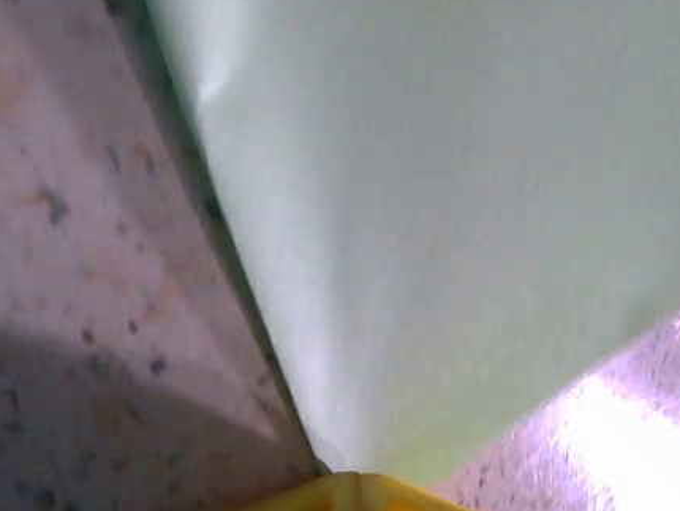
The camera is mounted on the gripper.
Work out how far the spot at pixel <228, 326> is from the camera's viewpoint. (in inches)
2.9
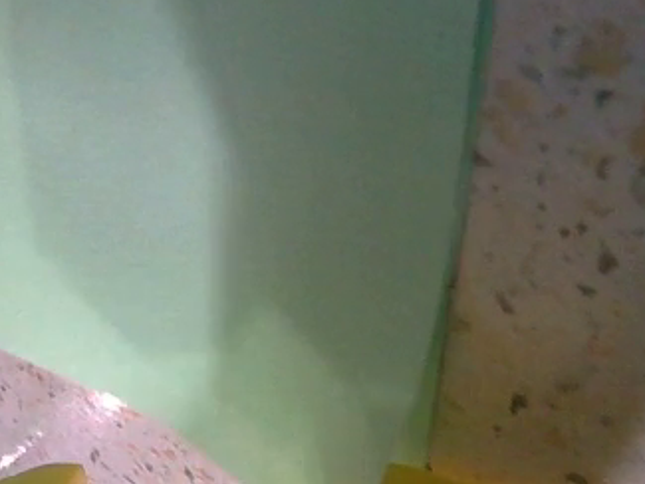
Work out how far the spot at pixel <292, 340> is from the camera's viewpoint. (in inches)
3.7
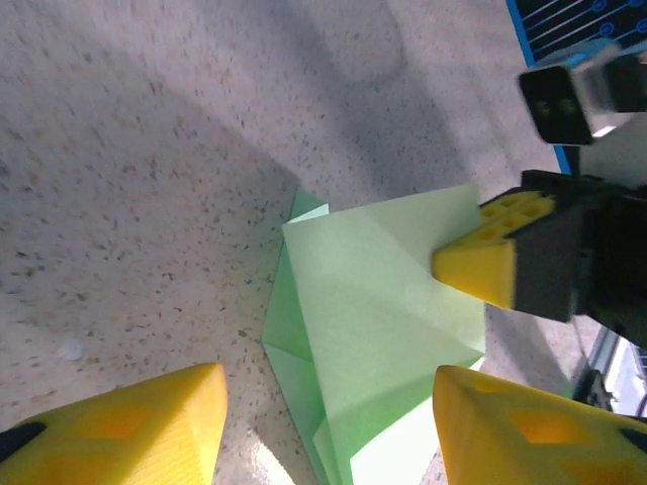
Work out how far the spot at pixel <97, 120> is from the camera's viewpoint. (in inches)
6.7
